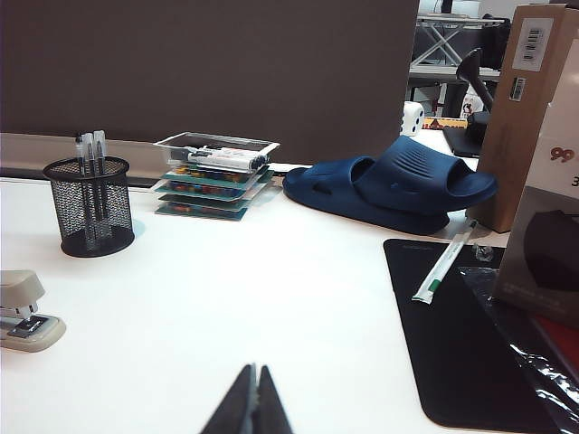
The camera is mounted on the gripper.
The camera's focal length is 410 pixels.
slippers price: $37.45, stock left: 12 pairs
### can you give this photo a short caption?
a white table with a stapler, a mesh pen holder, blue slippers and some boxes on it.

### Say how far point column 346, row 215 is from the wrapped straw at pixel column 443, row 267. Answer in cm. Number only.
17.9

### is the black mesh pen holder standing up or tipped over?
it's standing upright with a few pens in it.

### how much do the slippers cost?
the slippers cost $37.45.

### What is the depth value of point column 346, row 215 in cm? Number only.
61.4

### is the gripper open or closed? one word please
closed

